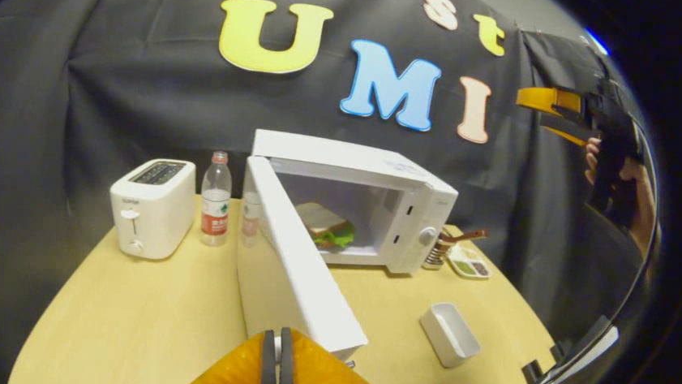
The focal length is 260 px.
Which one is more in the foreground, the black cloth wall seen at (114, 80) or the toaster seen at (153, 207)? the toaster
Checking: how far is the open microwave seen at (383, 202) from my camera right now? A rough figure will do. approx. 65 centimetres
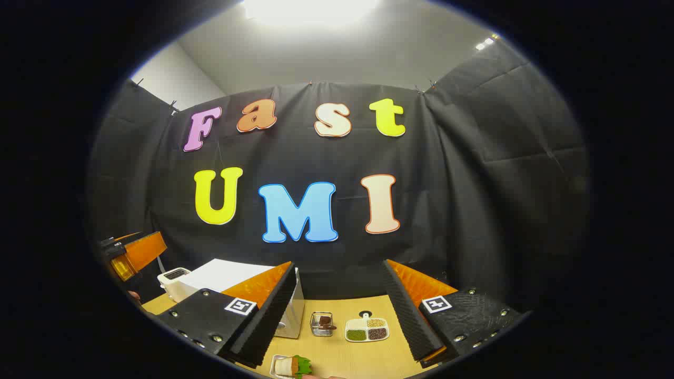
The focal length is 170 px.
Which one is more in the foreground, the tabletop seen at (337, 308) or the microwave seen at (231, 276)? the microwave
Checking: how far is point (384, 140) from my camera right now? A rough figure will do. approx. 77 centimetres
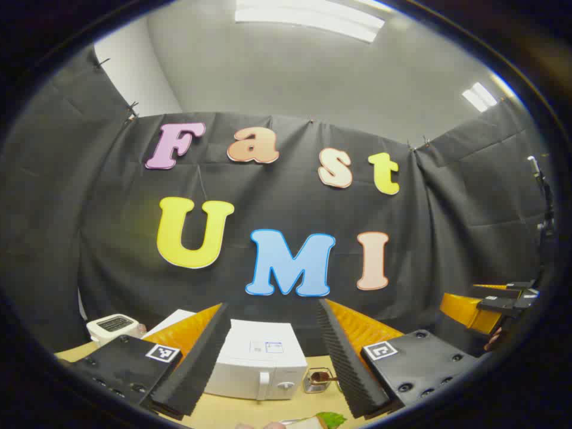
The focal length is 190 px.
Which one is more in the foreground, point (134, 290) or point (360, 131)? point (134, 290)
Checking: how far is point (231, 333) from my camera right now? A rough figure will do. approx. 46 centimetres
